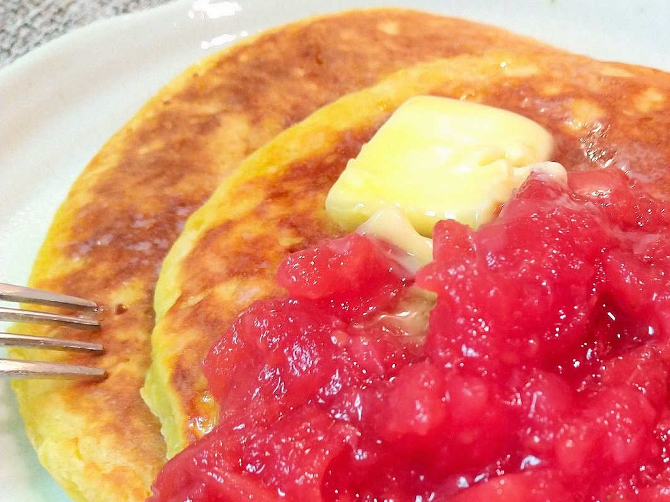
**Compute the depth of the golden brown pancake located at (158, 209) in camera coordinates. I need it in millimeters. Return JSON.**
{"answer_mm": 228}

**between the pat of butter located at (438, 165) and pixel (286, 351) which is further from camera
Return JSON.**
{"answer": "pat of butter located at (438, 165)"}

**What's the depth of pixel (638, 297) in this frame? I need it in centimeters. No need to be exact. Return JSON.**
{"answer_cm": 17}

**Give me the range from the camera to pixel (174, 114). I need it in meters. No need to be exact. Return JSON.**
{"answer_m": 0.24}

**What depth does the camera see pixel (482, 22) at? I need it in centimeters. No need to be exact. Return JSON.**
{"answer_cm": 27}

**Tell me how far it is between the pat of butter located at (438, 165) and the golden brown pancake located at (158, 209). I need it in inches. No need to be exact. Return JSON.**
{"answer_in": 2}

